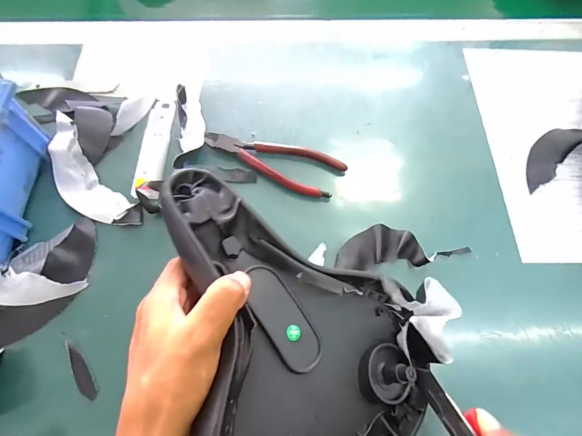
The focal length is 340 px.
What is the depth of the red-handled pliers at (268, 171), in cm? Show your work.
Opposite edges: (205, 133), (347, 169)
Real size across the view ≈ 16.0 cm
Size in pixels = sqrt((347 - 205)^2 + (169 - 133)^2) = 146 px
Distance = focal length * real size / size in pixels = 340 * 16.0 / 146 = 37.3 cm
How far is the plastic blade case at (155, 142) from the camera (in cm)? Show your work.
Opposite edges: (158, 99), (135, 197)
Real size across the view ≈ 10.9 cm
Size in pixels = sqrt((158 - 135)^2 + (197 - 99)^2) = 101 px
Distance = focal length * real size / size in pixels = 340 * 10.9 / 101 = 36.7 cm
